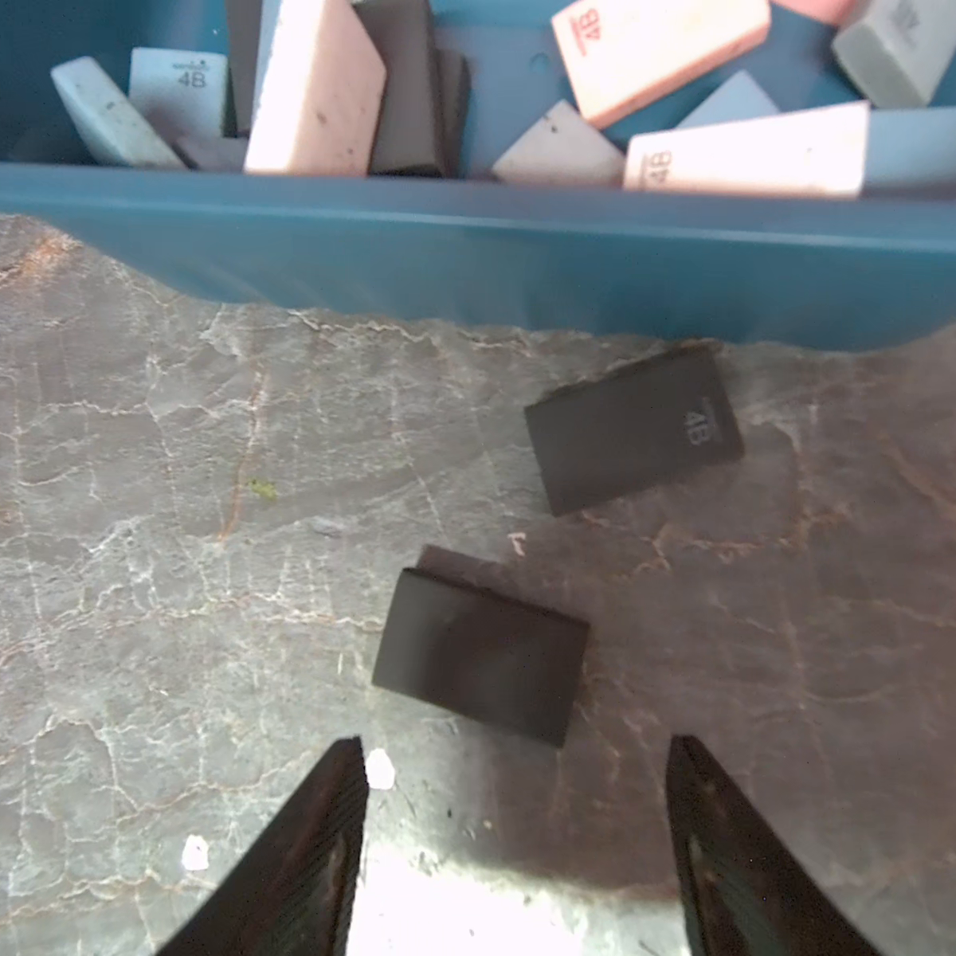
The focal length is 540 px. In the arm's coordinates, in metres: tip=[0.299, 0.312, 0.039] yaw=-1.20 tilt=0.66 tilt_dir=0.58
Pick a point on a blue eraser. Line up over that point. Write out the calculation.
Blue eraser: pixel (946, 150)
Where the gripper would land: (528, 747)
Error right in the image ≈ 0.090 m
Error up in the image ≈ 0.117 m
Image right, in the arm's axes = (cos(yaw), sin(yaw)) = (cos(-1.20), sin(-1.20)) = (0.362, -0.932)
Image up, in the arm's axes = (-sin(yaw), cos(yaw)) = (0.932, 0.362)
Move = error right · image right + error up · image up = 0.090 · (0.362, -0.932) + 0.117 · (0.932, 0.362) = (0.142, -0.042) m
Target = tip + move = (0.299, 0.312) + (0.142, -0.042) = (0.441, 0.270) m
Length of the move = √(0.142² + (-0.042)²) = 0.148 m
Lined up to begin with (within 0.02 m)? 0.148 ≥ 0.02, so no
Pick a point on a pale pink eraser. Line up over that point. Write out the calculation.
Pale pink eraser: pixel (791, 154)
Where the gripper would land: (528, 747)
Error right in the image ≈ 0.052 m
Error up in the image ≈ 0.106 m
Image right, in the arm's axes = (cos(yaw), sin(yaw)) = (cos(-1.20), sin(-1.20)) = (0.362, -0.932)
Image up, in the arm's axes = (-sin(yaw), cos(yaw)) = (0.932, 0.362)
Move = error right · image right + error up · image up = 0.052 · (0.362, -0.932) + 0.106 · (0.932, 0.362) = (0.118, -0.010) m
Target = tip + move = (0.299, 0.312) + (0.118, -0.010) = (0.417, 0.302) m
Length of the move = √(0.118² + (-0.010)²) = 0.118 m
Lined up to begin with (within 0.02 m)? 0.118 ≥ 0.02, so no
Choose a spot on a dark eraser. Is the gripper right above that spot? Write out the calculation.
Dark eraser: pixel (621, 432)
Where the gripper would land: (528, 747)
Error right in the image ≈ 0.020 m
Error up in the image ≈ 0.062 m
Image right, in the arm's axes = (cos(yaw), sin(yaw)) = (cos(-1.20), sin(-1.20)) = (0.362, -0.932)
Image up, in the arm's axes = (-sin(yaw), cos(yaw)) = (0.932, 0.362)
Move = error right · image right + error up · image up = 0.020 · (0.362, -0.932) + 0.062 · (0.932, 0.362) = (0.065, 0.004) m
Target = tip + move = (0.299, 0.312) + (0.065, 0.004) = (0.364, 0.316) m
Length of the move = √(0.065² + 0.004²) = 0.065 m
Lined up (within 0.02 m)? 0.065 ≥ 0.02, so no
